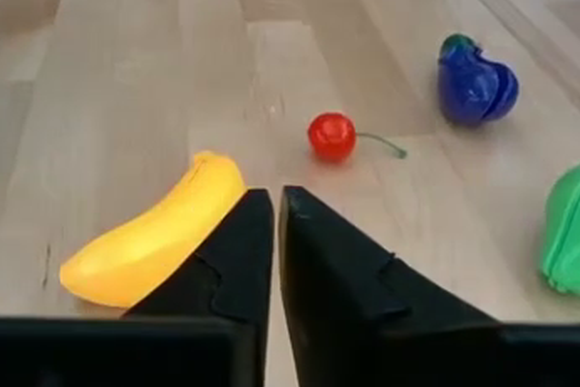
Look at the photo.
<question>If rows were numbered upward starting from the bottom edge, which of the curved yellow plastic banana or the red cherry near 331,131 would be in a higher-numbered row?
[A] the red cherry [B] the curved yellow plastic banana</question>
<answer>[A] the red cherry</answer>
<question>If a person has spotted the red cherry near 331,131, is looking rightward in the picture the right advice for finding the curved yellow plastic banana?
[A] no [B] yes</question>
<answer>[A] no</answer>
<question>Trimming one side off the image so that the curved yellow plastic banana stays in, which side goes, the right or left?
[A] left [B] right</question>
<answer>[B] right</answer>
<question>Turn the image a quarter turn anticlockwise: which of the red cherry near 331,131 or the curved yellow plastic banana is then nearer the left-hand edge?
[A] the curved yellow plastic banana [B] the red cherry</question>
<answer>[B] the red cherry</answer>
